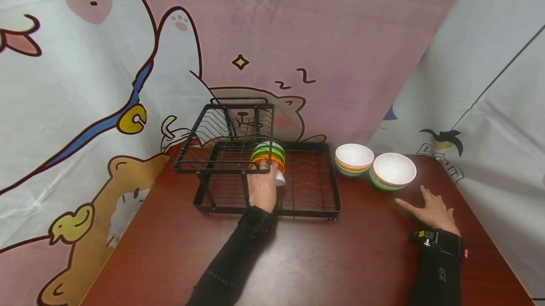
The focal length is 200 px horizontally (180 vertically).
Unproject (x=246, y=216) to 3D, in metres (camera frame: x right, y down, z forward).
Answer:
(-0.064, 0.161, 0.458)

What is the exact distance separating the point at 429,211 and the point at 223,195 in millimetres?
590

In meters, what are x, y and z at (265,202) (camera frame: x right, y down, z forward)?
(-0.020, 0.130, 0.478)

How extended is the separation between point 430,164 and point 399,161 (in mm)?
252

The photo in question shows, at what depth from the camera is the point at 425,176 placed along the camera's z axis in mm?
694

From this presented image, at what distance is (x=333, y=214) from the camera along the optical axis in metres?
0.554

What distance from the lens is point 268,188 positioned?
49.6 cm

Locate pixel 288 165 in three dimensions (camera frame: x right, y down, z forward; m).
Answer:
(0.053, 0.045, 0.716)

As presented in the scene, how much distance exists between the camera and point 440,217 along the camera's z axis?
0.493m

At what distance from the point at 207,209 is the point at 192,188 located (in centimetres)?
14.1

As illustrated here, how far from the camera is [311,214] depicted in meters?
0.550

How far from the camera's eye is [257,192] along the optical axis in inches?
19.33

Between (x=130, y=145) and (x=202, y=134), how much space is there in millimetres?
274

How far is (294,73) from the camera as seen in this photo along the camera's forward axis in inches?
19.77

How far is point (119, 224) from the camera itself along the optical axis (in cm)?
58.4

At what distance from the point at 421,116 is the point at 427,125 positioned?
2.08 inches

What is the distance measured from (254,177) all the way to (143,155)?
37.0 centimetres

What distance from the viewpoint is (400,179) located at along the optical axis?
22.48 inches
